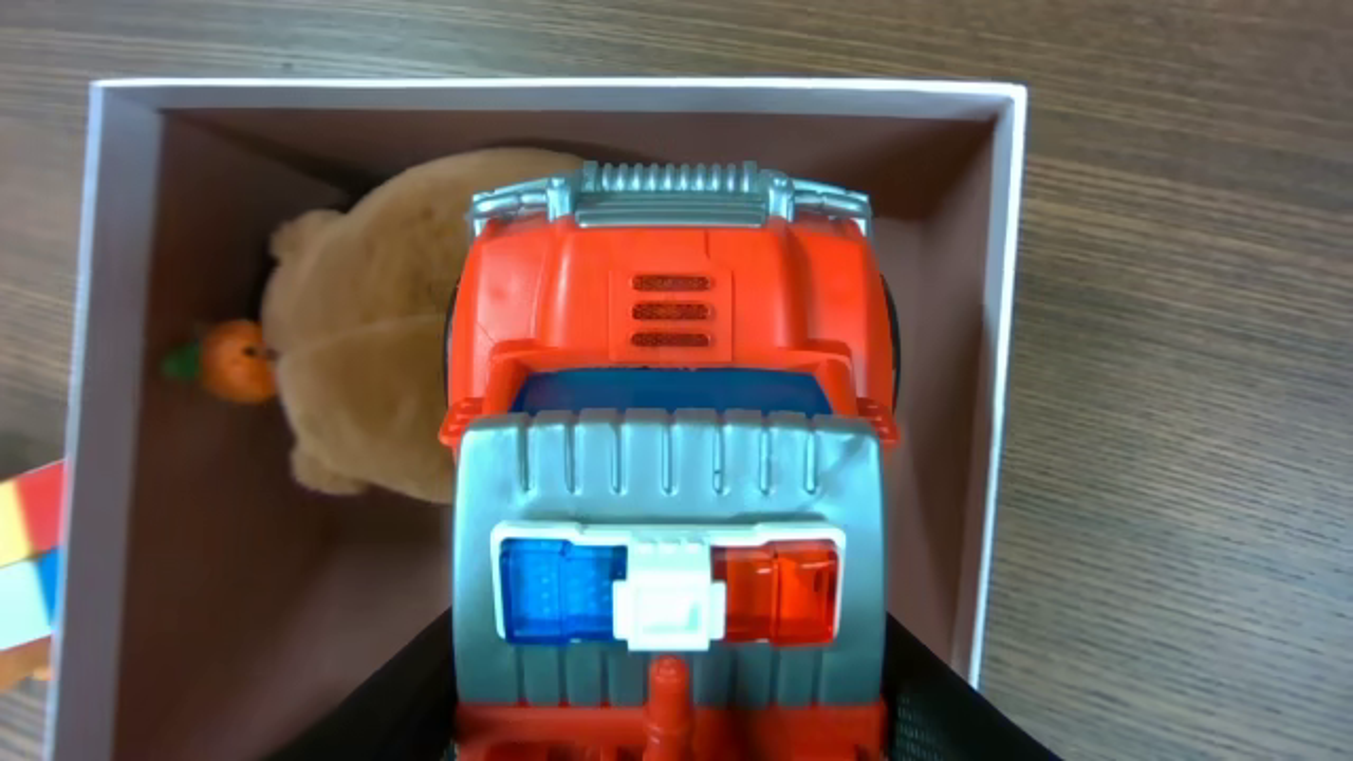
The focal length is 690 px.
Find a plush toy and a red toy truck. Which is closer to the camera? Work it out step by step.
Plush toy: pixel (347, 362), depth ≈ 15.7 cm
Red toy truck: pixel (660, 402), depth ≈ 7.5 cm
Depths: 7.5 < 15.7
Answer: red toy truck
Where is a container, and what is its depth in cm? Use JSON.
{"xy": [127, 527], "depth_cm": 16.0}
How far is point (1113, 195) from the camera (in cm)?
19.8
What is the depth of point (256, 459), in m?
0.20
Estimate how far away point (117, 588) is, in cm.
16.0
